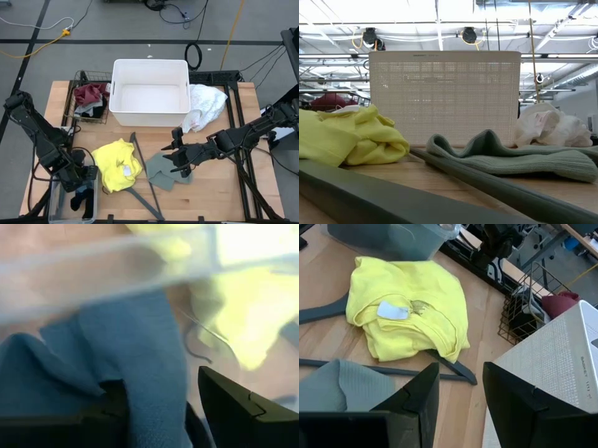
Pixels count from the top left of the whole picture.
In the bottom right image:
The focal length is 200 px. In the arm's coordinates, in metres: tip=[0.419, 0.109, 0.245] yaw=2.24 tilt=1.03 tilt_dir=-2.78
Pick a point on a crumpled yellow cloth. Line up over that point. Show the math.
Crumpled yellow cloth: at (408, 306)
Spot straight below the gripper: (372, 433)
Gap right in the image ≈ 0.015 m
Gap up in the image ≈ 0.203 m
Image right, in the arm's axes = (cos(yaw), sin(yaw)) = (cos(2.24), sin(2.24)) = (-0.620, 0.784)
Image up, in the arm's axes = (-sin(yaw), cos(yaw)) = (-0.784, -0.620)
Move = gap right × image right + gap up × image up = 0.015 × (-0.620, 0.784) + 0.203 × (-0.784, -0.620) = (-0.168, -0.114) m
Goal = tip + move = (0.419, 0.109) + (-0.168, -0.114) = (0.251, -0.005) m
Length of the move = √((-0.168)² + (-0.114)²) = 0.203 m
Already lined up (within 0.02 m)? 0.203 ≥ 0.02, so no
